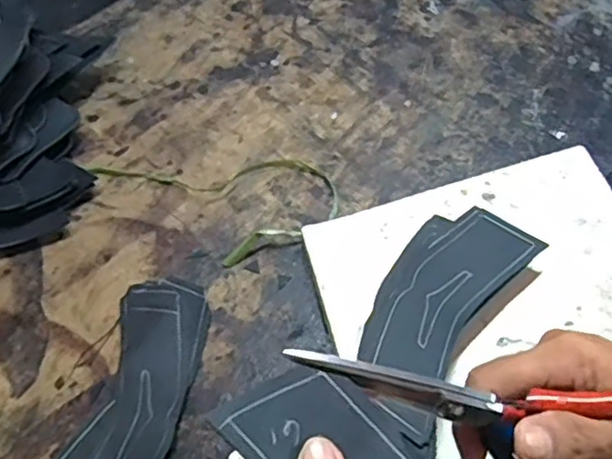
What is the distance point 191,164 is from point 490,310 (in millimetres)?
273

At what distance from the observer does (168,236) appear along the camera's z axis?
495mm

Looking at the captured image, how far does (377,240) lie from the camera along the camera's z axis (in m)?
0.44

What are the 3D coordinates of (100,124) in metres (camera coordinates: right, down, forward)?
(-0.177, -0.094, 0.567)

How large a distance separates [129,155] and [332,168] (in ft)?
0.57

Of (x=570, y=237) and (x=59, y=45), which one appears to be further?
(x=59, y=45)

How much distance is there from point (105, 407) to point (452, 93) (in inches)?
14.03

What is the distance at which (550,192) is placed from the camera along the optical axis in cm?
43.0

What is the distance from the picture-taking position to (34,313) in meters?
0.48

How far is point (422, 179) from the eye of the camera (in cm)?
48.3

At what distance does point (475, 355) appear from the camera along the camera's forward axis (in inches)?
15.11

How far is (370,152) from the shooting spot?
19.76 inches

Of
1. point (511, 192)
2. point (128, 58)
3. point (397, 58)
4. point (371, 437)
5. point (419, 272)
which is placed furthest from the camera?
point (128, 58)

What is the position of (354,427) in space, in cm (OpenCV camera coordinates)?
(2.0, 7.7, 24.6)

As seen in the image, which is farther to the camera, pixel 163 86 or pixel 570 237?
pixel 163 86

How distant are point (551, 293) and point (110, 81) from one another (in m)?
0.43

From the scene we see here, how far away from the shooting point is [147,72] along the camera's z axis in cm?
59.2

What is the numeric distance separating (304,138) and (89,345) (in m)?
0.23

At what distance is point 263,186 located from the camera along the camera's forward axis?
0.50 m

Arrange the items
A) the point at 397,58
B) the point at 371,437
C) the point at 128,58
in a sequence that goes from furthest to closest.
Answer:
the point at 128,58, the point at 397,58, the point at 371,437

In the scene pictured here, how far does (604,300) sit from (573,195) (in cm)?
8.1

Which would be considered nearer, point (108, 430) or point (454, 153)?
point (108, 430)

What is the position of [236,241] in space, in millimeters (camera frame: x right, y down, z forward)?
(-50, 8, 483)
